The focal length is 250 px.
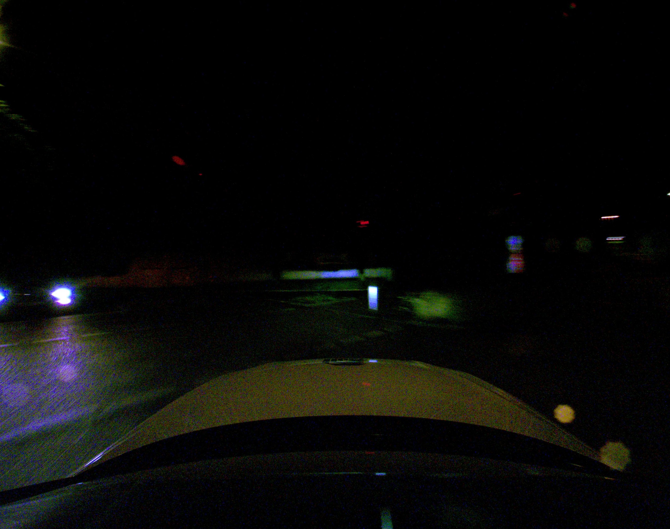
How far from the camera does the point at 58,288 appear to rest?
822 cm

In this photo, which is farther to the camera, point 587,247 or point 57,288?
point 587,247

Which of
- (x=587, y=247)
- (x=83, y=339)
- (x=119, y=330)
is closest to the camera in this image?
(x=83, y=339)

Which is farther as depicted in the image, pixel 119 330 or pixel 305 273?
pixel 305 273

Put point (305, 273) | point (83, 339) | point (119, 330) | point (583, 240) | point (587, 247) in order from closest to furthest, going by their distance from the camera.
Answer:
point (83, 339) < point (119, 330) < point (305, 273) < point (587, 247) < point (583, 240)

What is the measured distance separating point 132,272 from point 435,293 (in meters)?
30.9

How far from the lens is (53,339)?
18.5 ft

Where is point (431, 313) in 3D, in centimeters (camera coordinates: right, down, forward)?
(240, 130, 655)

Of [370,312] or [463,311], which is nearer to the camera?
[463,311]

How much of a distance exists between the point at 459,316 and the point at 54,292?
480 inches

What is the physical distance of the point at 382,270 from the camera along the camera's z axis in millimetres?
31115

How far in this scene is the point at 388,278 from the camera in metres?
31.1

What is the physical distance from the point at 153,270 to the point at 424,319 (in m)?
29.9

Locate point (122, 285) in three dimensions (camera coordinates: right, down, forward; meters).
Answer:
(-22.58, 2.34, 26.09)

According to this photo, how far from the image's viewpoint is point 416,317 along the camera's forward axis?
6.55 metres

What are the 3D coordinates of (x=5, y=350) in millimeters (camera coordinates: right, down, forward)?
(-6437, 1661, 4827)

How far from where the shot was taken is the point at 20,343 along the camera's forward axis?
17.4 feet

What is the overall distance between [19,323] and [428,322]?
11.4 metres

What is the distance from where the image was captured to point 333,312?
8172 mm

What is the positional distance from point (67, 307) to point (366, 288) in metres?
12.9

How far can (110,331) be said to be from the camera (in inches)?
244

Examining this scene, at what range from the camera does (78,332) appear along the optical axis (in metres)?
6.15

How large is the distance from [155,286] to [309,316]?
2665cm
